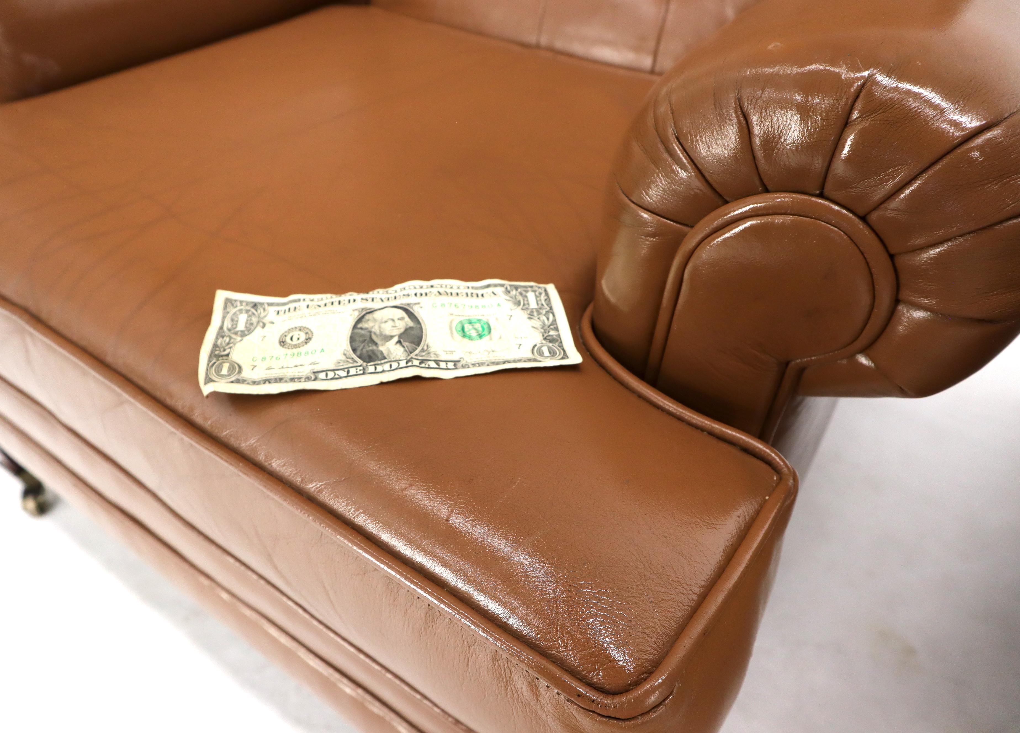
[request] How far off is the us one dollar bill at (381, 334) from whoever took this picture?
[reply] 43.6 centimeters
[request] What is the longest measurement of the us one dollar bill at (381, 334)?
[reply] 15.3 centimeters
